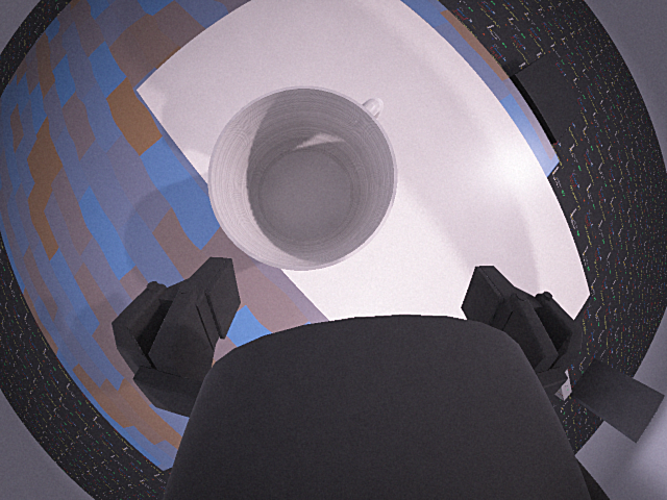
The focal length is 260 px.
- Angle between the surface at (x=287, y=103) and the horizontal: 88 deg
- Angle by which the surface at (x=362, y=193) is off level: 84 deg
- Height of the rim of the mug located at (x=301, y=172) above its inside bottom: 10.1 centimeters
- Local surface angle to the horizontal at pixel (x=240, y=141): 87 deg
